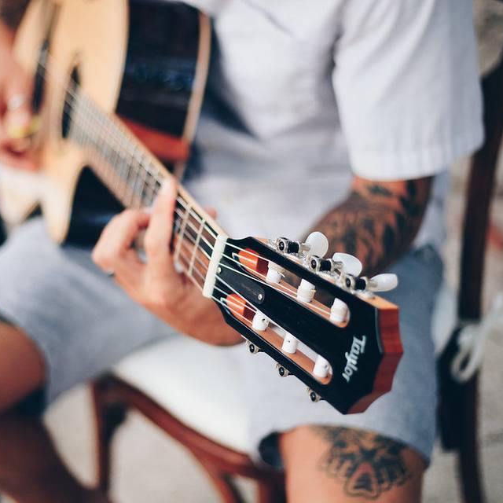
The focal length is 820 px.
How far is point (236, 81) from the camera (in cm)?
99.7
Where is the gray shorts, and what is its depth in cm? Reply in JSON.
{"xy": [122, 328], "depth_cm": 99.4}
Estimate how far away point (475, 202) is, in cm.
101.0
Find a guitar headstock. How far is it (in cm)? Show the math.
Position in the image: (312, 316)
Edges: (224, 245), (392, 379)
Apparent size = sqrt((392 - 224)**2 + (379 - 245)**2) = 215 px
True size ~ 17.2 cm
Depth = focal length * true size / apparent size = 820 * 17.2 / 215 = 65.6 cm
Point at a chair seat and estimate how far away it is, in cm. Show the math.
Position in the image: (218, 380)
Edges: (115, 375), (454, 325)
Apparent size = sqrt((454 - 115)**2 + (375 - 325)**2) = 343 px
True size ~ 40.2 cm
Depth = focal length * true size / apparent size = 820 * 40.2 / 343 = 96.1 cm
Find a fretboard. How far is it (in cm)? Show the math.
Position in the image: (141, 181)
Edges: (68, 93), (208, 262)
Apparent size = sqrt((208 - 68)**2 + (262 - 93)**2) = 219 px
True size ~ 24.7 cm
Depth = focal length * true size / apparent size = 820 * 24.7 / 219 = 92.5 cm
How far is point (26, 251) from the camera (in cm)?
104.9
